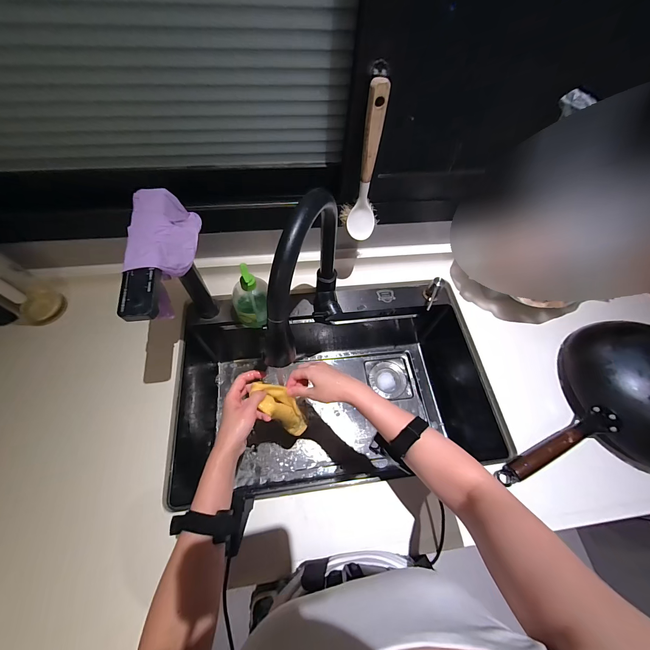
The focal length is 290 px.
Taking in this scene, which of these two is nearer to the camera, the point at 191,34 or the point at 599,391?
the point at 191,34

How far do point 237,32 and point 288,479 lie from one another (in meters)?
0.85

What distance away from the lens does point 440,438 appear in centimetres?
41.1

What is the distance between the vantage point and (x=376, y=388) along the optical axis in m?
0.85

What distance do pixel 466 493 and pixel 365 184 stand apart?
0.49m

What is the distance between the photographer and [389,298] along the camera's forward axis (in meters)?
0.73

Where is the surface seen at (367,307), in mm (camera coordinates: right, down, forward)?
(105, -43, 710)

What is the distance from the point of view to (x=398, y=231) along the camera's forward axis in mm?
828

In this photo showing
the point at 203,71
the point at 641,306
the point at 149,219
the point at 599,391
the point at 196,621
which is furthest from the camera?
the point at 641,306

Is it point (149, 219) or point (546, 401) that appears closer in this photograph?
point (149, 219)

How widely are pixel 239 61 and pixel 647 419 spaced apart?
3.094 feet

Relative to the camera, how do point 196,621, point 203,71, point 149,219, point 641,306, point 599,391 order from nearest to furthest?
point 196,621 → point 149,219 → point 203,71 → point 599,391 → point 641,306

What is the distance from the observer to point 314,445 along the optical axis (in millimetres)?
750

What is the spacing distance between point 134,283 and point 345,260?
0.46 meters

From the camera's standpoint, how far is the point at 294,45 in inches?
16.42

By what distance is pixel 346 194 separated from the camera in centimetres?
57.3

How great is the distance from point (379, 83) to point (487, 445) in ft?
2.73

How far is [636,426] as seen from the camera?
0.55 meters

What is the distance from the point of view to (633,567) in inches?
42.93

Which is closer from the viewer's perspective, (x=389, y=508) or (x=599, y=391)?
(x=389, y=508)

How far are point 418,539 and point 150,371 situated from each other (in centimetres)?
57.9

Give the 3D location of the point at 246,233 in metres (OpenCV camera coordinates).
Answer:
(-0.201, -0.236, 0.741)

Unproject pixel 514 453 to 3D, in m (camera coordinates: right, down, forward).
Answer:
(0.369, 0.251, 0.562)
